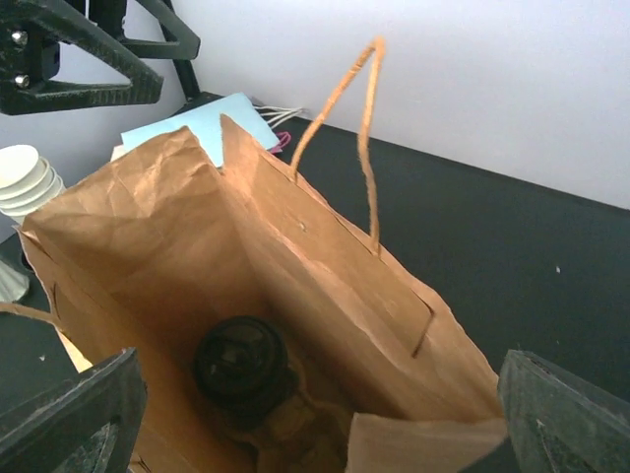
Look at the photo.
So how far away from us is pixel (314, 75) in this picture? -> 72.9 cm.
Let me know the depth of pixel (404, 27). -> 57.9 cm.
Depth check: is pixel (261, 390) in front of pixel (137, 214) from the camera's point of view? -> No.
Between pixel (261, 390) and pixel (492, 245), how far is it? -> 39.6 cm.
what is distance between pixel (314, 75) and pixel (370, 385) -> 60.2 cm.
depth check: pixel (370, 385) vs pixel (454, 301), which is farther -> Pixel (454, 301).
